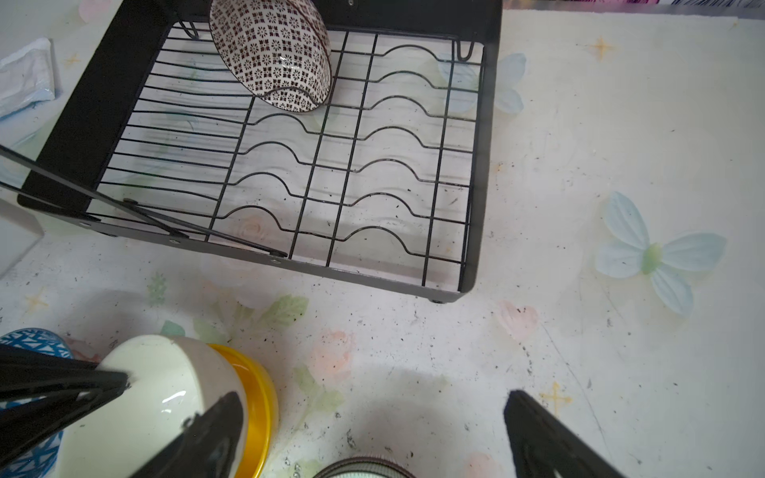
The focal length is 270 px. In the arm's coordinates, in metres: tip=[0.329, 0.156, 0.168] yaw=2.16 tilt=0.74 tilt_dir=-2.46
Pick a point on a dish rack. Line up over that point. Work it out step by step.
Dish rack: pixel (344, 191)
Going straight down, the gripper lands at: (387, 361)
Gap right in the picture ~ -0.043 m
Gap up in the picture ~ 0.159 m
Picture right, in the arm's axes = (cos(yaw), sin(yaw)) = (cos(2.16), sin(2.16)) = (-0.556, 0.831)
Picture up, in the arm's axes = (-sin(yaw), cos(yaw)) = (-0.831, -0.556)
Move = gap right * picture right + gap up * picture up = -0.043 * (-0.556, 0.831) + 0.159 * (-0.831, -0.556) = (-0.108, -0.124) m
Target = tip + move = (0.329, 0.156) + (-0.108, -0.124) = (0.221, 0.032) m
Distance to move = sqrt((-0.108)**2 + (-0.124)**2) = 0.164 m
Already lined up (within 0.02 m)? 0.164 >= 0.02, so no
